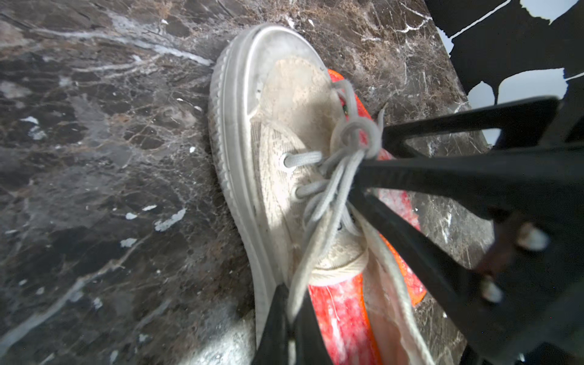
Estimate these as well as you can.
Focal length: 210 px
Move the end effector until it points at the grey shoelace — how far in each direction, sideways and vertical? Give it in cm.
2.1 cm to the right; 4.1 cm up
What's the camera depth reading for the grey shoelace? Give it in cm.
around 9.4 cm
